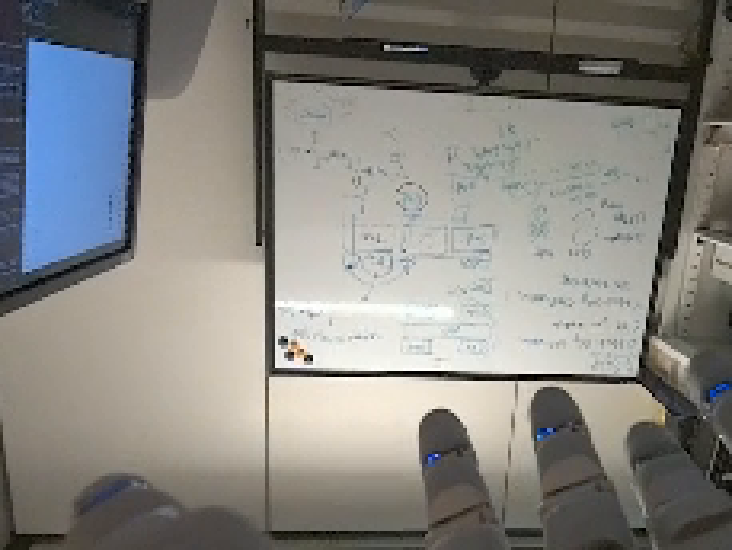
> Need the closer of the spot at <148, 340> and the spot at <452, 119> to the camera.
The spot at <452, 119>
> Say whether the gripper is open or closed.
It is open.
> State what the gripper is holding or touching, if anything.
The gripper is not holding or touching anything.
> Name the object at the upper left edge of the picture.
It is a screen showing a light blue area.
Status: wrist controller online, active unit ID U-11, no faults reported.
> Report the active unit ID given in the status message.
The active unit ID is U-11.
